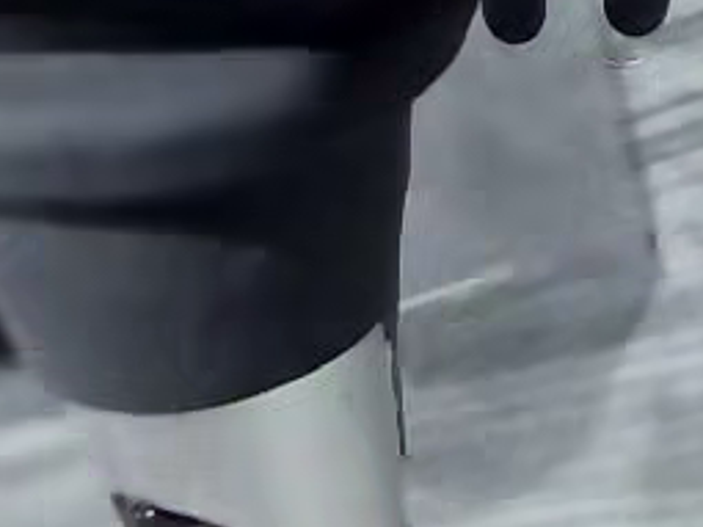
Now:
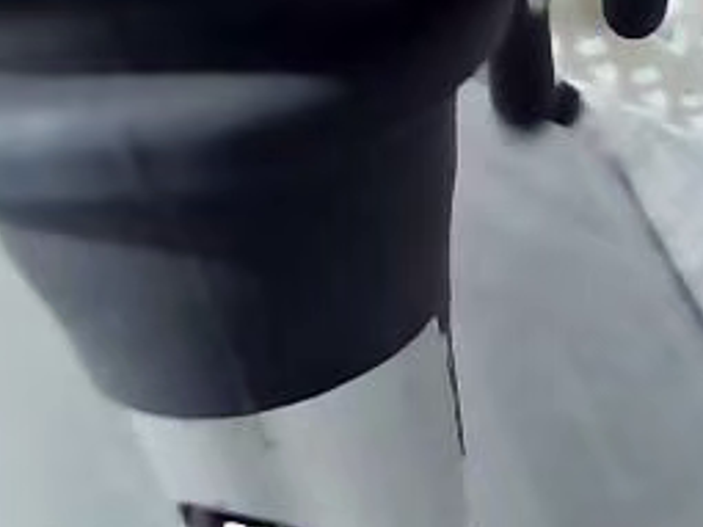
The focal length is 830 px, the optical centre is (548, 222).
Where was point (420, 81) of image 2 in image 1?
on the gripper
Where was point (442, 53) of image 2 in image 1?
on the gripper
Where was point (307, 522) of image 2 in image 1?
on the gripper
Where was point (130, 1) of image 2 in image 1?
on the gripper
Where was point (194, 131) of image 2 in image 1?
on the gripper
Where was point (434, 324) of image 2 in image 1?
on the gripper
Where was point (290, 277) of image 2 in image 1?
on the gripper
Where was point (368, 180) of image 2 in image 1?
on the gripper
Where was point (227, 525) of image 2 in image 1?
on the gripper
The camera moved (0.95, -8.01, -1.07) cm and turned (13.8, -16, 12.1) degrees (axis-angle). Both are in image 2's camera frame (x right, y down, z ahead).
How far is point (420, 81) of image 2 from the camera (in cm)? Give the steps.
Same point in image 1: it moves with the camera, so can't triangulate
Estimated depth ≈ 5.6 cm
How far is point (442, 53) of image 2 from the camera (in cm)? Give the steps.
Same point in image 1: it moves with the camera, so can't triangulate
Estimated depth ≈ 5.7 cm
